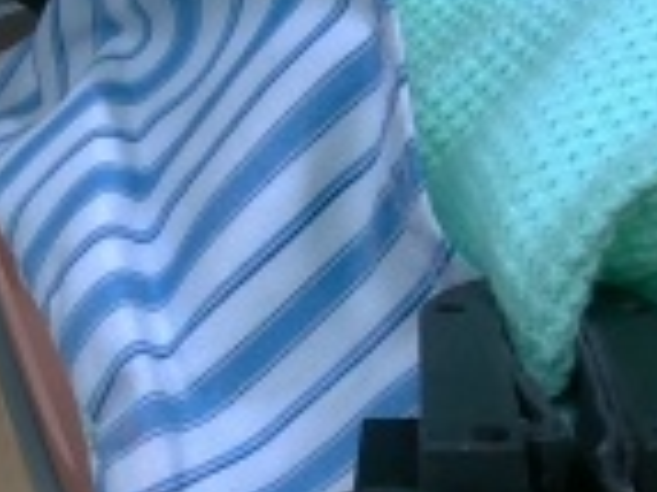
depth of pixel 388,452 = 8 cm
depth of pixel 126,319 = 12 cm
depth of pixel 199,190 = 13 cm
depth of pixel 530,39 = 11 cm
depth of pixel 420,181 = 11 cm
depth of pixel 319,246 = 11 cm
